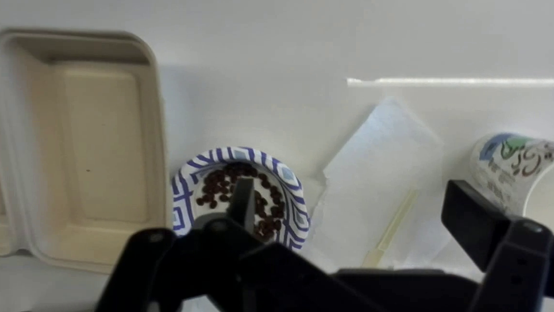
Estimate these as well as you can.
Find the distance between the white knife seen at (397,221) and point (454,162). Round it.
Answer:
Looks like 9 cm.
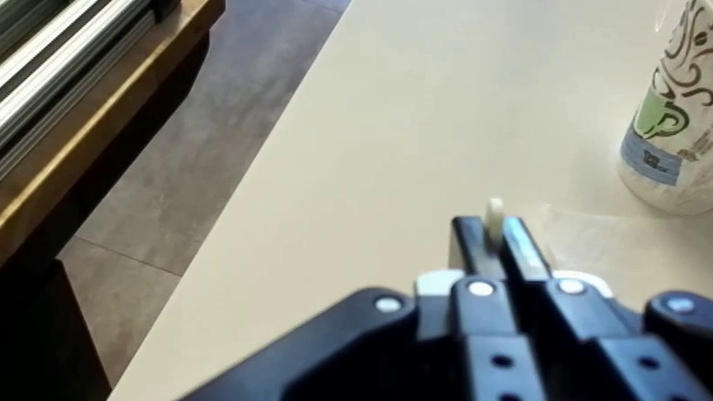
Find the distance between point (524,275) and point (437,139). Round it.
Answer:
Looks like 23 cm.
